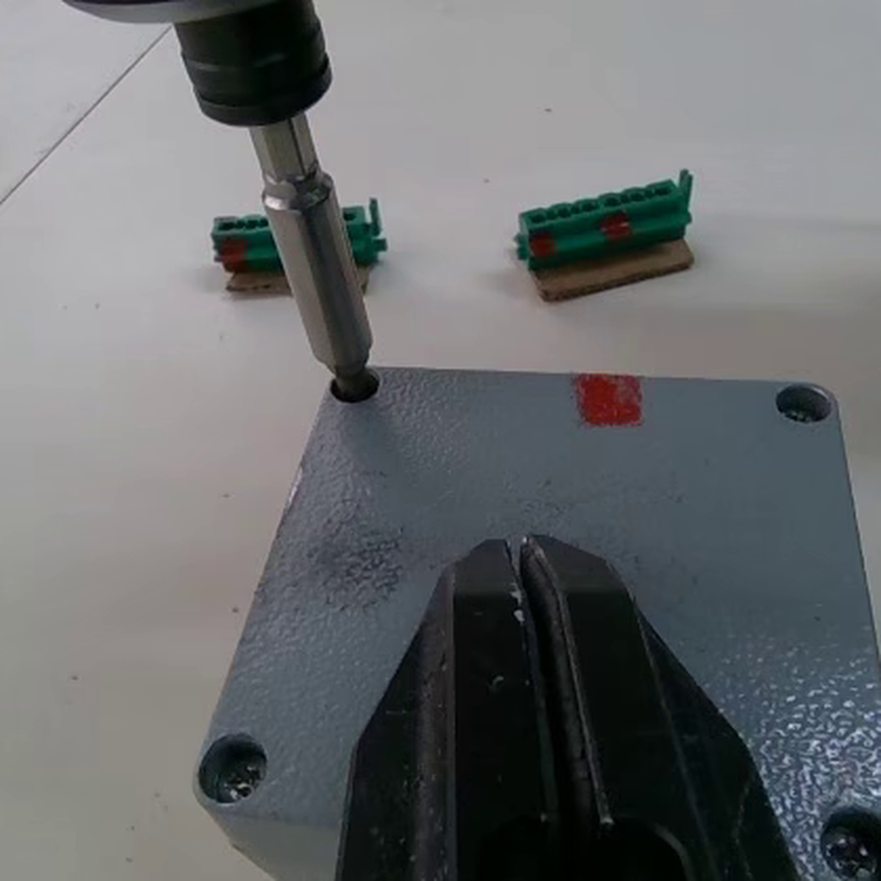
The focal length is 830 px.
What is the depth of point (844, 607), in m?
0.099
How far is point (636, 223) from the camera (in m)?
0.219
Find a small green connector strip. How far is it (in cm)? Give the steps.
Position in the image: (634, 219)
Endpoints: (516, 247), (688, 203)
Span in pixels = √((688 − 516)² + (247 − 203)²) = 178 px
Actual span ≈ 4.8 cm
Depth = focal length × actual span ÷ span in pixels = 830 × 4.8 ÷ 178 = 22.4 cm
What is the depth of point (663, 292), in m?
0.221
